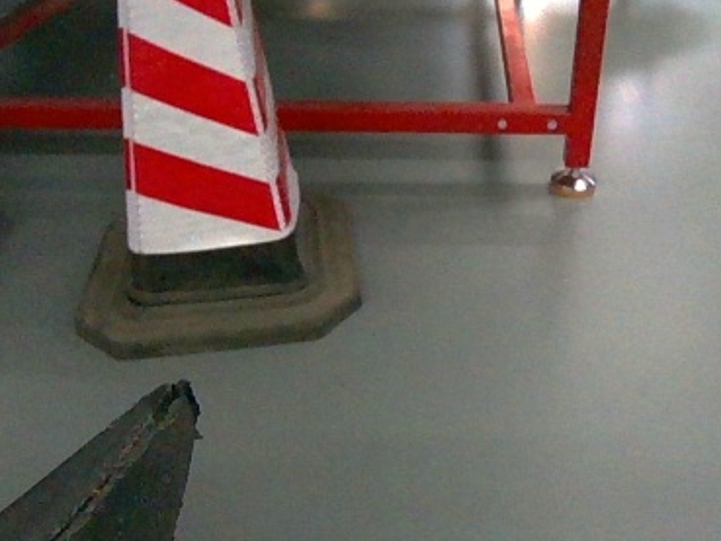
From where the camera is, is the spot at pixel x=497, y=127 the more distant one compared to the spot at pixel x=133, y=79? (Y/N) Y
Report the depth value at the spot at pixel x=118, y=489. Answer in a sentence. The spot at pixel x=118, y=489 sits 3.4 inches from the camera.
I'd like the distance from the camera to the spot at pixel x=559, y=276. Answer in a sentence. The camera sees the spot at pixel x=559, y=276 at a depth of 44.4 inches.
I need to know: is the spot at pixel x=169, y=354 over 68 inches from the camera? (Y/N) N
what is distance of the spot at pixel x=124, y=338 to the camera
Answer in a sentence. Judging by eye, the spot at pixel x=124, y=338 is 40.0 inches from the camera.
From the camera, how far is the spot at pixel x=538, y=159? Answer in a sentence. The spot at pixel x=538, y=159 has a depth from the camera of 57.1 inches.
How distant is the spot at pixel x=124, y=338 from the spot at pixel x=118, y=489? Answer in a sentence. The real-world distance between the spot at pixel x=118, y=489 and the spot at pixel x=124, y=338 is approximately 38.1 inches.
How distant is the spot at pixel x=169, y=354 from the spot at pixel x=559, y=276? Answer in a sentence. The direct distance between the spot at pixel x=559, y=276 and the spot at pixel x=169, y=354 works out to 21.6 inches.
